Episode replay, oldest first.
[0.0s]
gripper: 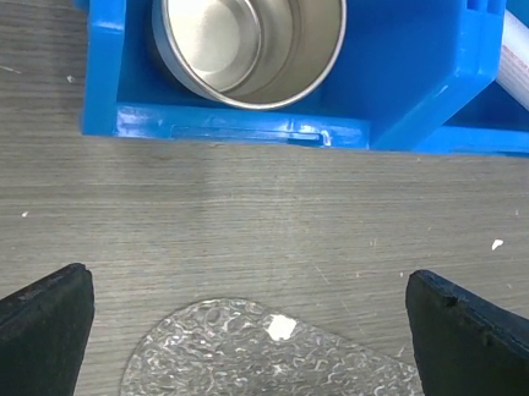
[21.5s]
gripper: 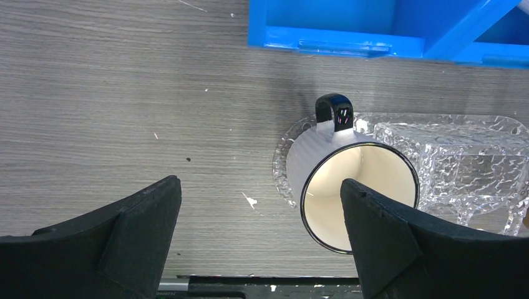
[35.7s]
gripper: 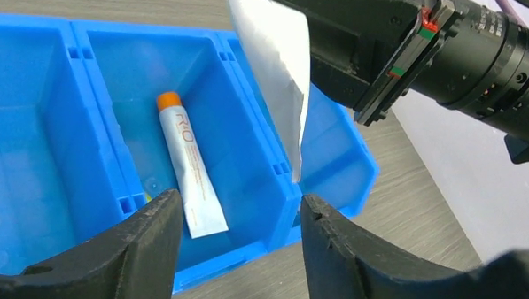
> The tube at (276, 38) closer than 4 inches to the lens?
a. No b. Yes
a. No
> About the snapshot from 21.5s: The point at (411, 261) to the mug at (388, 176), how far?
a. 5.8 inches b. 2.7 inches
a. 5.8 inches
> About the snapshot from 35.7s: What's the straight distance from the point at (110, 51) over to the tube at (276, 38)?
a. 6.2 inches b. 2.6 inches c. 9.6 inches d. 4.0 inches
c. 9.6 inches
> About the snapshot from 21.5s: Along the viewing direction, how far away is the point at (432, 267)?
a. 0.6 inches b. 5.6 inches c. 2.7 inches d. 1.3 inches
c. 2.7 inches
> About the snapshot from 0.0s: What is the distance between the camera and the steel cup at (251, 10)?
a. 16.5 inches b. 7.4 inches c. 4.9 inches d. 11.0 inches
d. 11.0 inches
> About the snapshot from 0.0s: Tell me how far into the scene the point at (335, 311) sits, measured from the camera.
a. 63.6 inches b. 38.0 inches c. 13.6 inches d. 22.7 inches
c. 13.6 inches
